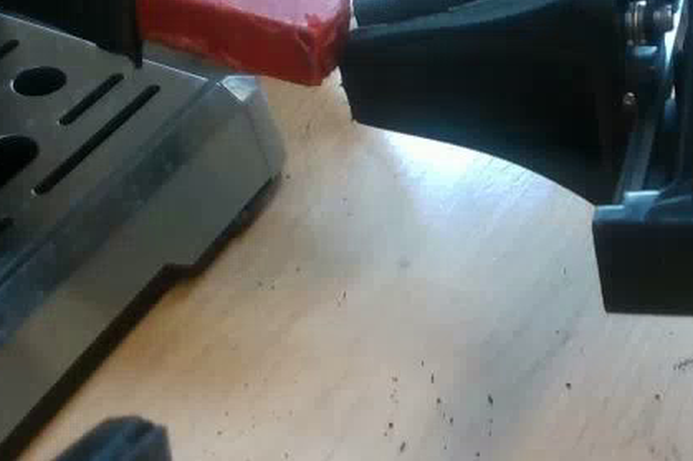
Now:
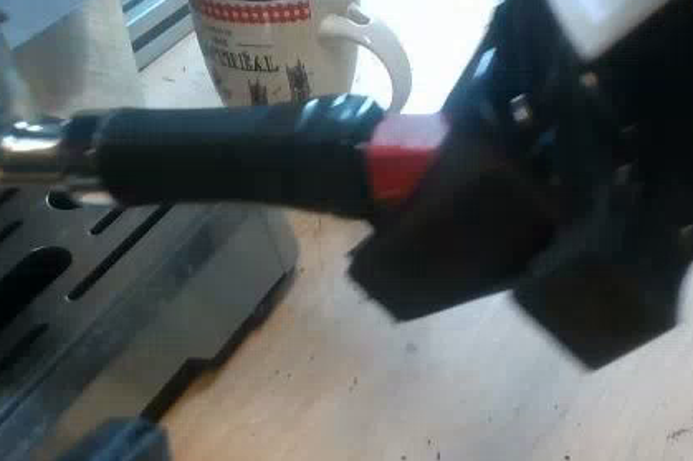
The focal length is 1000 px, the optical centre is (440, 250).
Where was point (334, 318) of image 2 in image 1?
[323, 229]
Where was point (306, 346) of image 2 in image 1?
[292, 257]
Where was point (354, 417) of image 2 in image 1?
[343, 334]
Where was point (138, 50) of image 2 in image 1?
out of view
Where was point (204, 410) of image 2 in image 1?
[181, 321]
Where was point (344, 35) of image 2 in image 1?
out of view
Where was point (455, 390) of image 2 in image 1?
[451, 310]
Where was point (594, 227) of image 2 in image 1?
moved
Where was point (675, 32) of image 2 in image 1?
moved
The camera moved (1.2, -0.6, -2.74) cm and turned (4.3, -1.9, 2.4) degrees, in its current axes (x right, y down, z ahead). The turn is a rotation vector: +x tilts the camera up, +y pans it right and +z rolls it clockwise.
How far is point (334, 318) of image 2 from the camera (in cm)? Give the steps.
In image 1: (323, 229)
Lens distortion: small
Corrected for the turn = (323, 229) rotated by (-4.3, 1.9, -2.4) degrees = (357, 308)
Shift in x = 357 - 334 = 23 px
Pixels from centre = 357 - 440 = -83 px
Depth = (focal length · move right - pixels from centre · move ahead) / shift = (1000 · 1.2 - (-83) · (-2.74)) / 23 = (1200 - 227.42) / 23 = 972.58 / 23 = 42.3 cm
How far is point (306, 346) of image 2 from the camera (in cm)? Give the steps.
In image 1: (292, 257)
Lens distortion: small
Corrected for the turn = (292, 257) rotated by (-4.3, 1.9, -2.4) degrees = (327, 338)
Shift in x = 327 - 306 = 21 px
Pixels from centre = 327 - 440 = -113 px
Depth = (focal length · move right - pixels from centre · move ahead) / shift = (1000 · 1.2 - (-113) · (-2.74)) / 21 = (1200 - 309.62) / 21 = 890.38 / 21 = 42.4 cm
